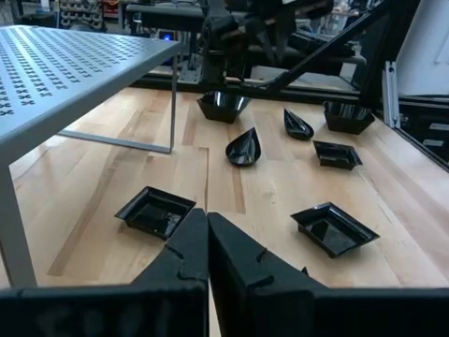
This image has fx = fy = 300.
Question: choose left or right: which way must the square plate @ (332,228) move to be horizontally centred in the image?
[A] left [B] right
Answer: A

Question: If we drive the gripper forward 14 cm, do the fingertips stop short of the point where they'd be even with the square plate @ (332,228)?
[A] No [B] Yes
Answer: B

Question: Approaching the square plate @ (332,228): gripper down or up in the image?
[A] down [B] up
Answer: A

